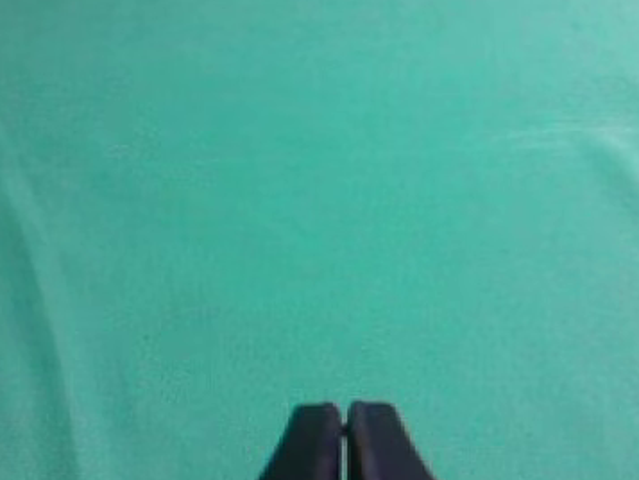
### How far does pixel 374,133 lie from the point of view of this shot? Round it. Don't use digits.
thirty-nine centimetres

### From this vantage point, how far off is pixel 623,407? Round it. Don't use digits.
twenty-seven centimetres

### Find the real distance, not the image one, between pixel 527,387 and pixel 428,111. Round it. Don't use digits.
sixteen centimetres

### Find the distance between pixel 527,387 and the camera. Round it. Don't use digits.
twenty-eight centimetres

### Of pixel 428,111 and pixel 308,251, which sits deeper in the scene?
pixel 428,111

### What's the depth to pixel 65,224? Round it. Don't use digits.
thirty-six centimetres

